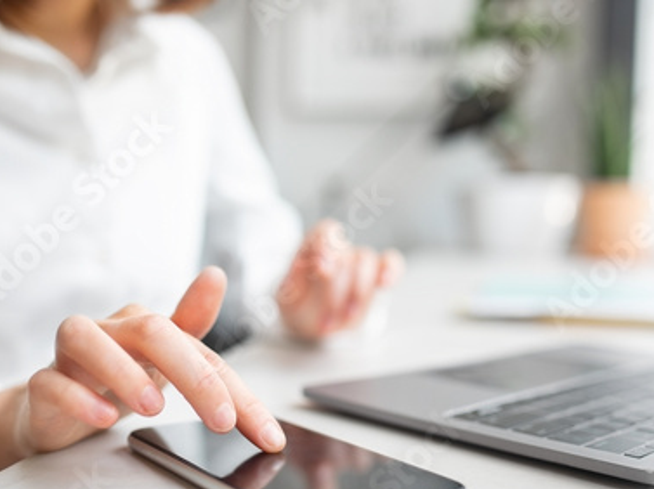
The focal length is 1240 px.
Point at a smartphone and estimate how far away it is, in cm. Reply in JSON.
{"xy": [302, 481], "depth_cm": 54.8}
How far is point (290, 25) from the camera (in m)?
1.981
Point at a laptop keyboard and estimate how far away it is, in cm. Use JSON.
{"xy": [599, 413], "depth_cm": 66.8}
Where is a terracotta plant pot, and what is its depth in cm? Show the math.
Location: (613, 221)
Edges: (611, 181), (613, 257)
Apparent size = √((613 − 611)² + (257 − 181)²) = 76 px
Actual size ≈ 10.6 cm
Depth = focal length × actual size ÷ apparent size = 1240 × 10.6 ÷ 76 = 172.9 cm
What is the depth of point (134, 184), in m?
1.102
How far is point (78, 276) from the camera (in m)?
1.024
